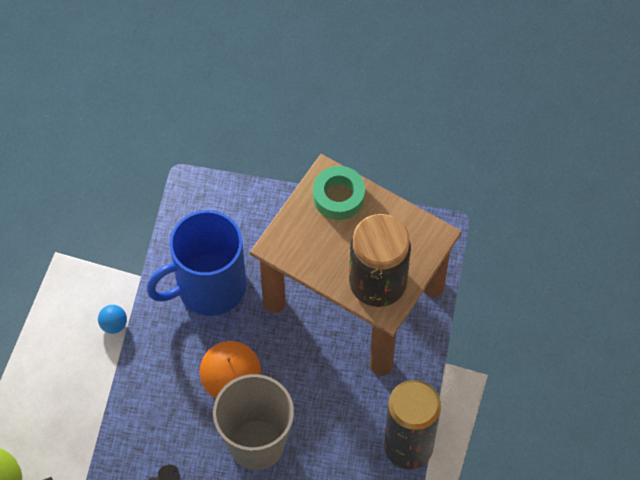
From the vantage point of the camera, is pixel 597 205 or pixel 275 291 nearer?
pixel 275 291

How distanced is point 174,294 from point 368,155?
0.981m

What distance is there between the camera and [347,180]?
170.0 centimetres

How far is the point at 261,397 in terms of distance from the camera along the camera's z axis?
66.39 inches

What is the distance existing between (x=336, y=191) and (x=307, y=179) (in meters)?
0.034

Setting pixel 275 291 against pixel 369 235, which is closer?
pixel 369 235

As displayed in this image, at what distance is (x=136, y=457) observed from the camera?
1719 millimetres

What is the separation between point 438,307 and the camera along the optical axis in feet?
5.895

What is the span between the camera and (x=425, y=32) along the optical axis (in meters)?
2.812

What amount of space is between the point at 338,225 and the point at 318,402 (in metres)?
0.202

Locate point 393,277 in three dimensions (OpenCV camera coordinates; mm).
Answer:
(73, 37, 1585)

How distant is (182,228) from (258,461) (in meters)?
0.267

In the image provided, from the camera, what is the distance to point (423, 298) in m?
1.802

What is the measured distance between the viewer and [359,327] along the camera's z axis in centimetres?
178.6

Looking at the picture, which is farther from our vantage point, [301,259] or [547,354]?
[547,354]

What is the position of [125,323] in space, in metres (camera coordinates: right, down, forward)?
(-0.215, 0.092, 1.769)

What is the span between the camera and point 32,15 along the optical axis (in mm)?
2830
